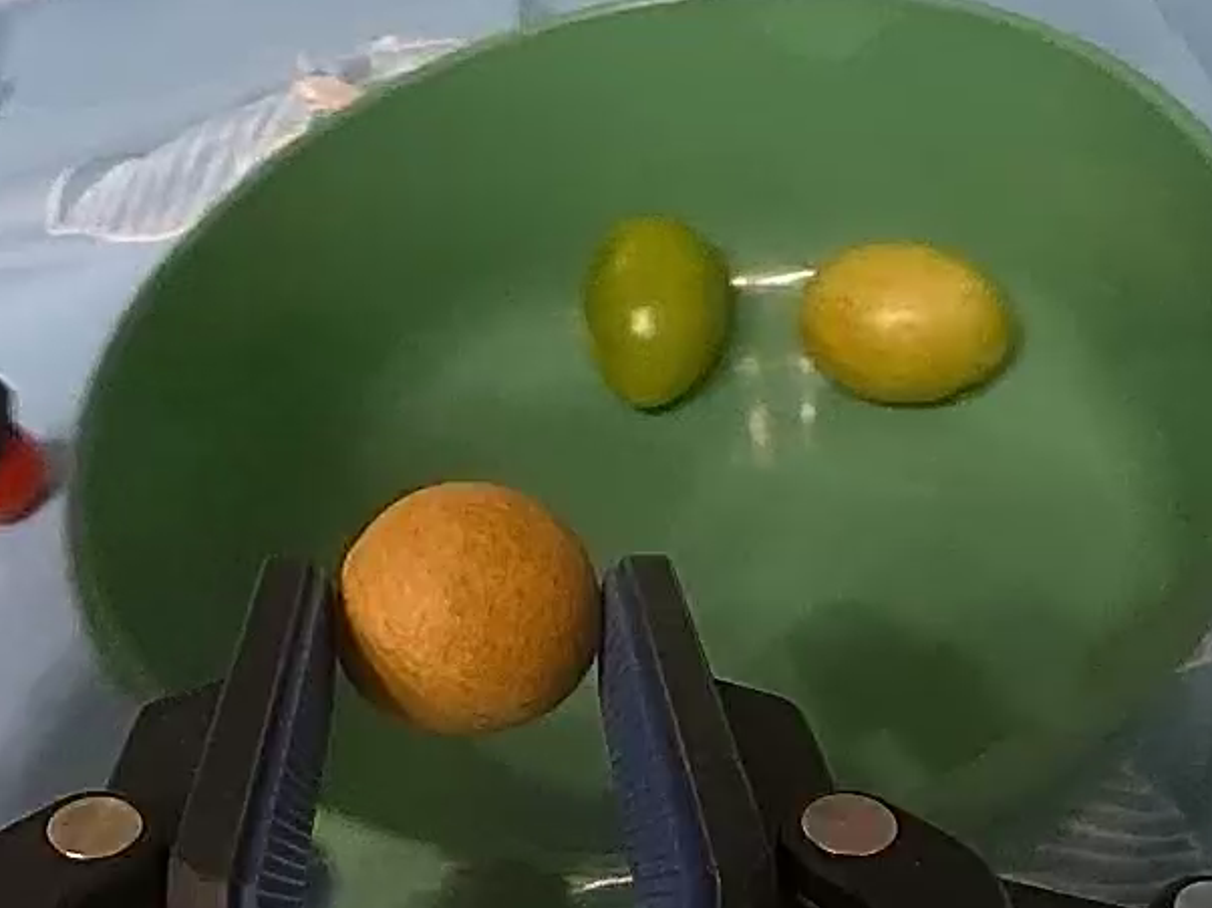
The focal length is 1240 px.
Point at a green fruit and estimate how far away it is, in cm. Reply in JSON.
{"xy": [657, 309], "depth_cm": 27.3}
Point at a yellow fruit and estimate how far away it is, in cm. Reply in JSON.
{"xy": [902, 325], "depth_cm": 24.5}
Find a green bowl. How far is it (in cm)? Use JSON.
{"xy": [1180, 184], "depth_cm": 19.0}
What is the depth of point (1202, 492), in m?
0.182
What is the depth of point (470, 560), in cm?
11.4
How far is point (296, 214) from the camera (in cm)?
26.7
